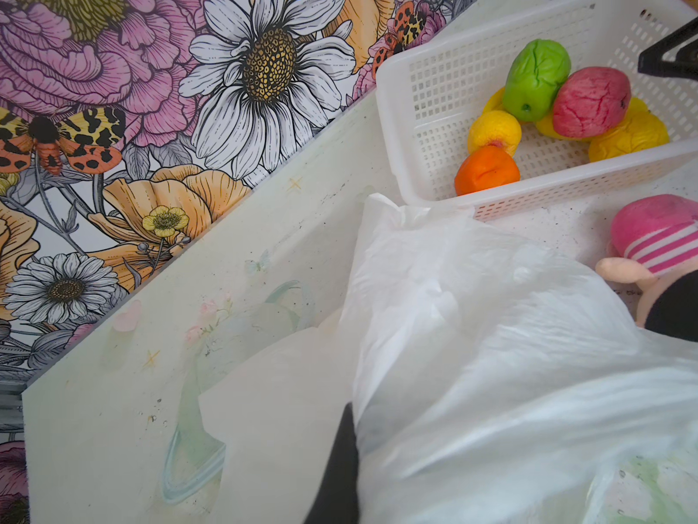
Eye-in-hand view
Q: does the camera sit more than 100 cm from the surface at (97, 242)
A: No.
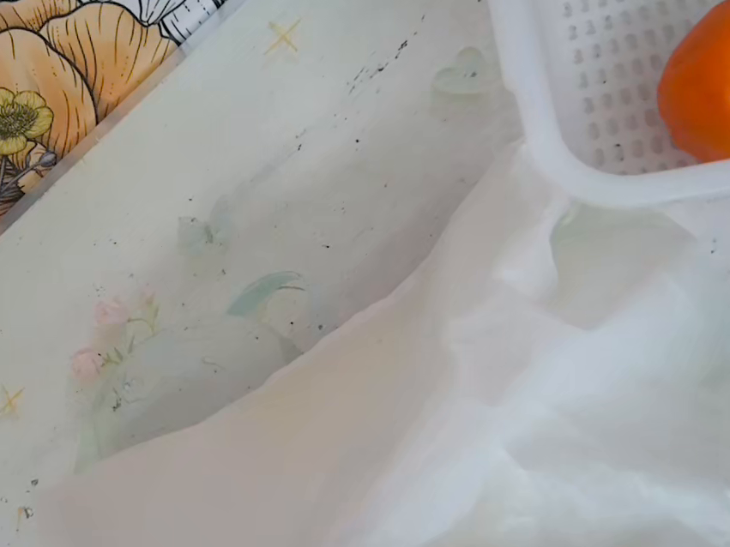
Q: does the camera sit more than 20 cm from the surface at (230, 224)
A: Yes.
